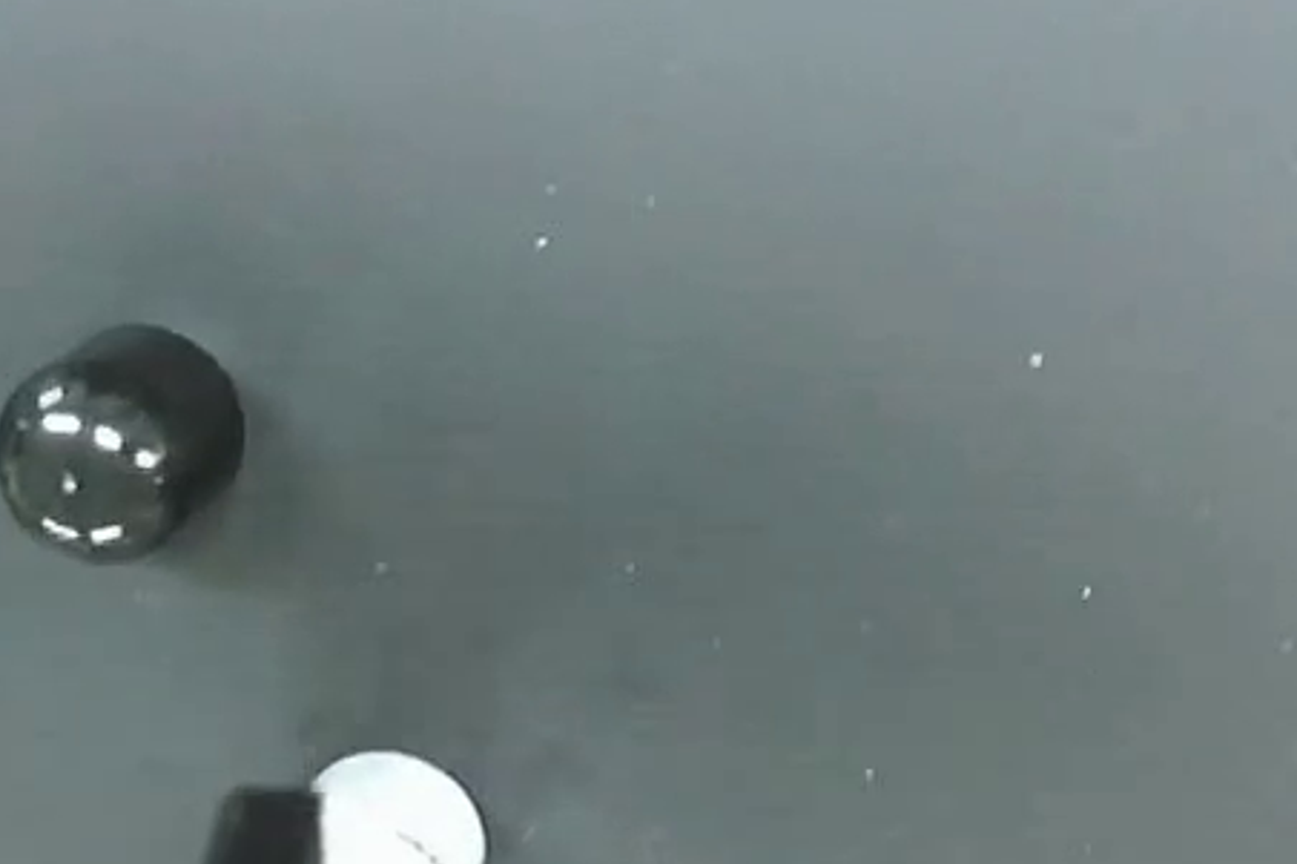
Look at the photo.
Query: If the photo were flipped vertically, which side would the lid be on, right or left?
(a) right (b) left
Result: (b)
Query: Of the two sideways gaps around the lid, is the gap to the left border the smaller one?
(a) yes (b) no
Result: (a)
